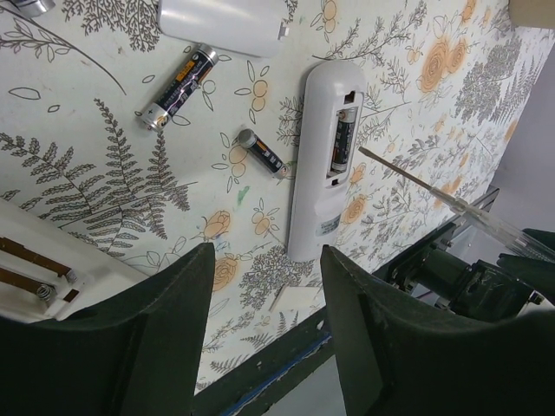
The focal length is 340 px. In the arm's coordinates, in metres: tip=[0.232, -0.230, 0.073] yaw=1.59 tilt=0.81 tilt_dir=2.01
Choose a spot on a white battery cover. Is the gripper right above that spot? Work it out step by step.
White battery cover: pixel (225, 16)
Going straight down, the gripper lands at: (196, 202)
Gap right in the picture: about 0.021 m
Gap up in the picture: about 0.088 m
Picture right, in the arm's axes = (cos(yaw), sin(yaw)) = (cos(1.59), sin(1.59)) = (-0.019, 1.000)
Picture up, in the arm's axes = (-sin(yaw), cos(yaw)) = (-1.000, -0.019)
Move = gap right * picture right + gap up * picture up = 0.021 * (-0.019, 1.000) + 0.088 * (-1.000, -0.019) = (-0.088, 0.019) m
New position = tip + move = (0.232, -0.230) + (-0.088, 0.019) = (0.144, -0.211) m
Distance to move = sqrt((-0.088)^2 + 0.019^2) = 0.090 m
Lined up (within 0.02 m)? 0.090 >= 0.02, so no
